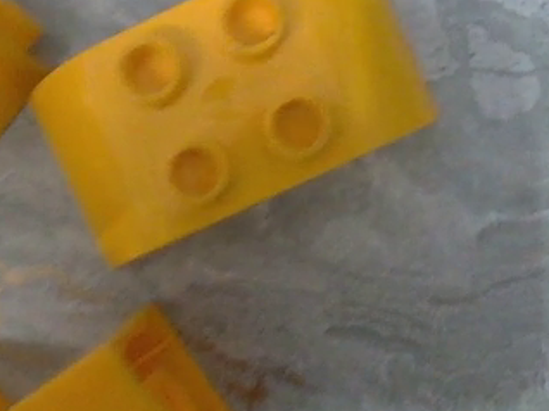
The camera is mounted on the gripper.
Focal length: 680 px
The orange-yellow brick near 237,95 — how long is it?
A) 163 millimeters
B) 57 millimeters
C) 34 millimeters
D) 97 millimeters
B)
Tell me the width of the orange-yellow brick near 237,95 in the real world.
A) 21 millimeters
B) 31 millimeters
B)
what is distance of the orange-yellow brick near 237,95 to the camera
A) 98 millimeters
B) 54 millimeters
A)
